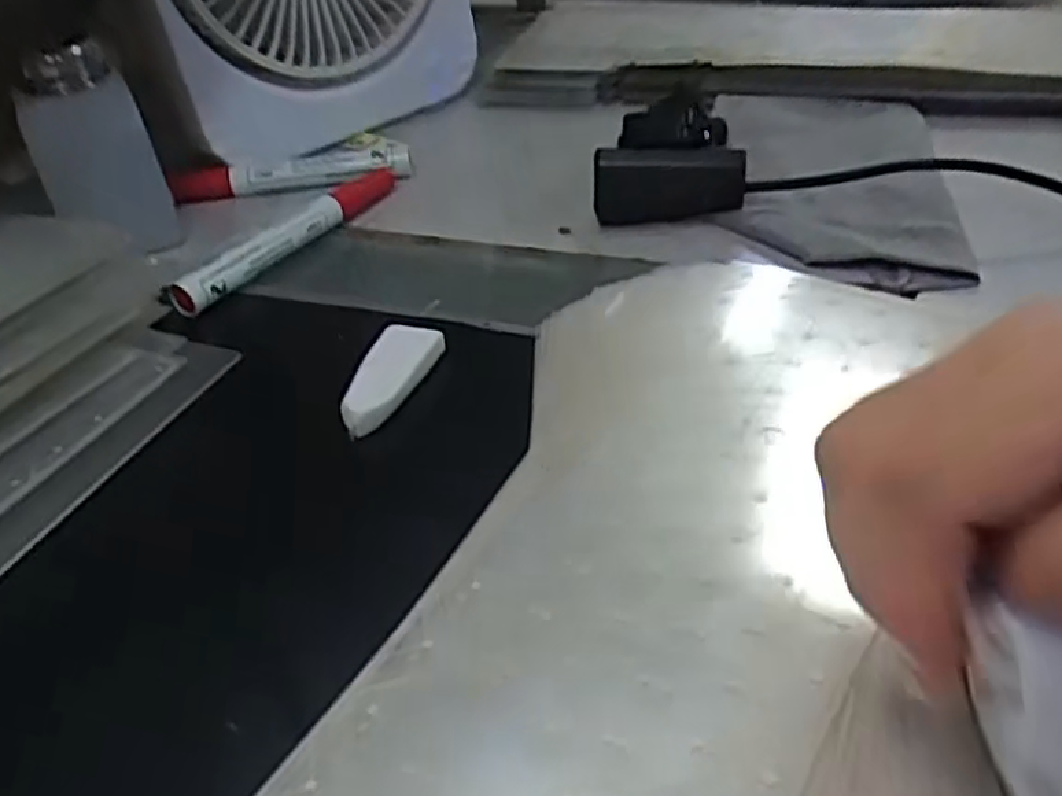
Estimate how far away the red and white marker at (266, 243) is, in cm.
44.0
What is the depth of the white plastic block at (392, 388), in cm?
34.4
